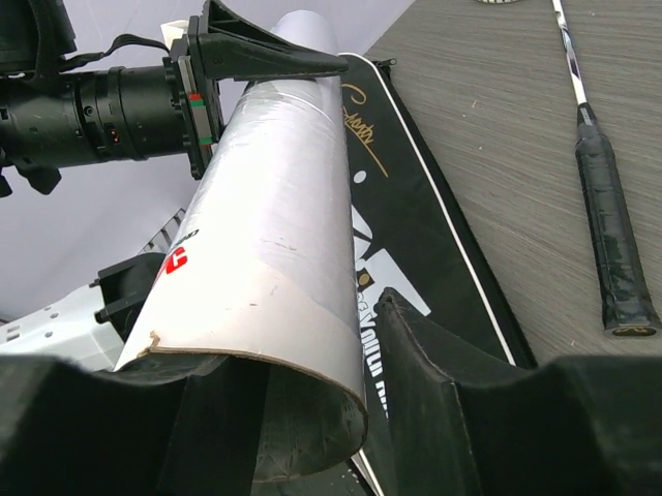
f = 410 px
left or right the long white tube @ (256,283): Left
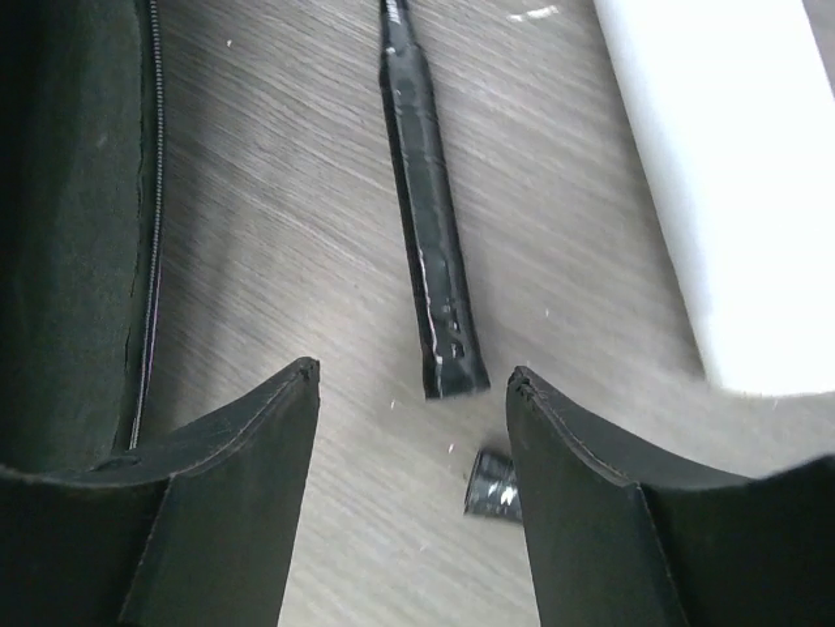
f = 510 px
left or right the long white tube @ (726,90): Right
